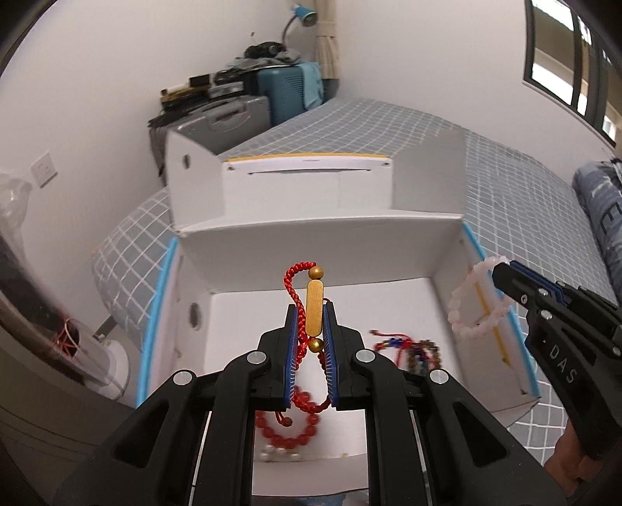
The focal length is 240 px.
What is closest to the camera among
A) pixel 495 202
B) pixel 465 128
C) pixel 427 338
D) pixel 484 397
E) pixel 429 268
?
pixel 484 397

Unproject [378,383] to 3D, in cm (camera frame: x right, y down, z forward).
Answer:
(2.0, 3.7, 6.1)

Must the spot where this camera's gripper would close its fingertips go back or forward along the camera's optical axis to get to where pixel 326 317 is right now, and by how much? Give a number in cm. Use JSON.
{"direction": "back", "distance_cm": 2.6}

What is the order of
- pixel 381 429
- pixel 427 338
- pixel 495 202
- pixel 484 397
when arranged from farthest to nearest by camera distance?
pixel 495 202, pixel 427 338, pixel 484 397, pixel 381 429

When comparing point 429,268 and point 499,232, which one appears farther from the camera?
point 499,232

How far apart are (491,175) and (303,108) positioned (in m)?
0.87

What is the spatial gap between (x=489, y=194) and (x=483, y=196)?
0.05 m

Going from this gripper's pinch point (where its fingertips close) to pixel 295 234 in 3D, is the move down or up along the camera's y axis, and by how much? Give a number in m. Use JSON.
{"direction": "up", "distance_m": 0.056}

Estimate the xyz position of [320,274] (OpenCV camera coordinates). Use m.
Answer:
(0.006, 0.010, 0.125)

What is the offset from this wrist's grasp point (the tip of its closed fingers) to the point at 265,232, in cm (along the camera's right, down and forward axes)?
(-4.4, -5.8, 10.8)

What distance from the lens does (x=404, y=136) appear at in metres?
0.80

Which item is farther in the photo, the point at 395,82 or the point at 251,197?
the point at 395,82

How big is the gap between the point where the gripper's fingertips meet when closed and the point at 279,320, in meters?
0.17

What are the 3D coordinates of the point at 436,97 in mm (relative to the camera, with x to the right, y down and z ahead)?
(624, -768, 855)

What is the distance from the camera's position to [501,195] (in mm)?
567

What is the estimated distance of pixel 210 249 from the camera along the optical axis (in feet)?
0.81

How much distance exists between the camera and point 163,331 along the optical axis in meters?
0.17

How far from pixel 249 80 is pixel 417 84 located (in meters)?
0.79

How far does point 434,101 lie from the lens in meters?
0.87

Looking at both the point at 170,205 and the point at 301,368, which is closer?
the point at 170,205

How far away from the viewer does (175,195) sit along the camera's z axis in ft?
0.74

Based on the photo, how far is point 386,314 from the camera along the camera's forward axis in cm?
29.5

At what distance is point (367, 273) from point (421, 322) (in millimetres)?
102

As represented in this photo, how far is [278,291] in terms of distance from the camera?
1.043 feet

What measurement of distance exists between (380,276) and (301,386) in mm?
177

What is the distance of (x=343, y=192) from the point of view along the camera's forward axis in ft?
1.48

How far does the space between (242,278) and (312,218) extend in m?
0.12
